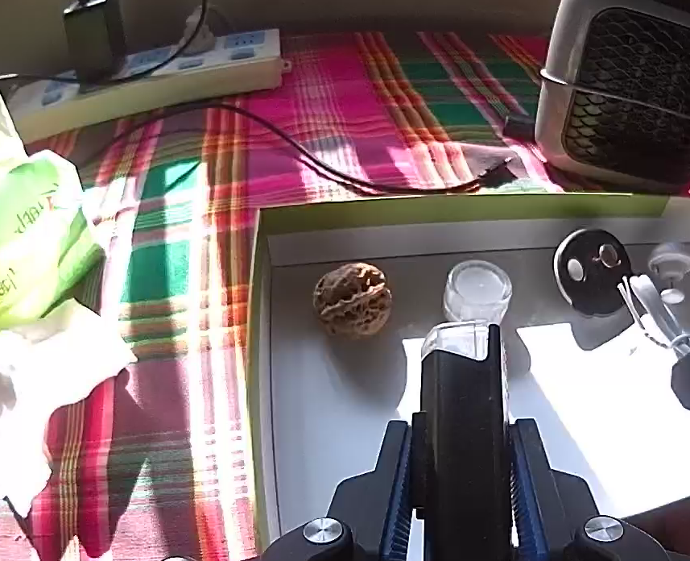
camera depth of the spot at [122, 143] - 0.321 m.
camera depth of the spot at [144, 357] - 0.199 m.
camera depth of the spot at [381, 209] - 0.210 m.
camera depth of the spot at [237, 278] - 0.226 m.
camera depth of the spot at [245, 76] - 0.347 m.
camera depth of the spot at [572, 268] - 0.197 m.
